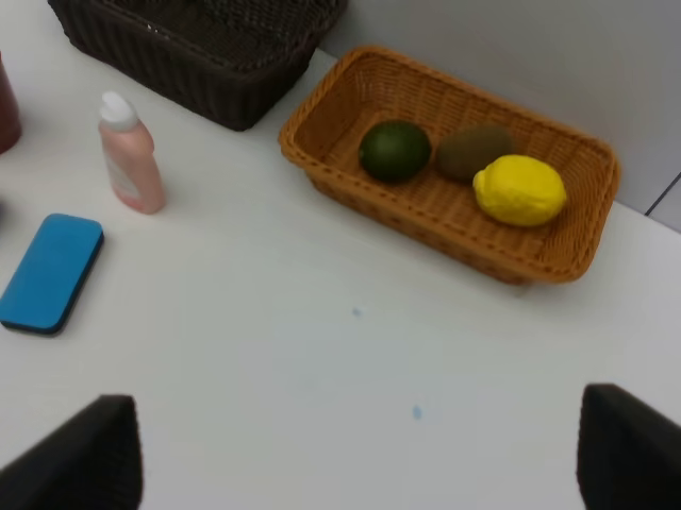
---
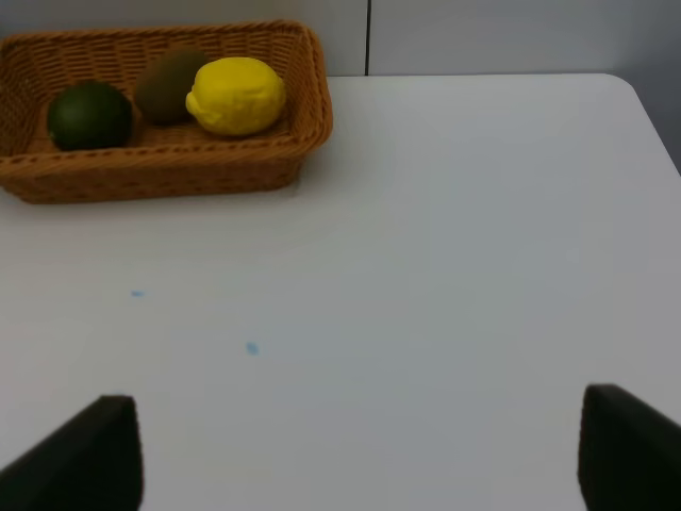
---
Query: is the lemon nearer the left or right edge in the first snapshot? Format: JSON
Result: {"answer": "right"}
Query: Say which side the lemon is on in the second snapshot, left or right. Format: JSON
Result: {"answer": "left"}
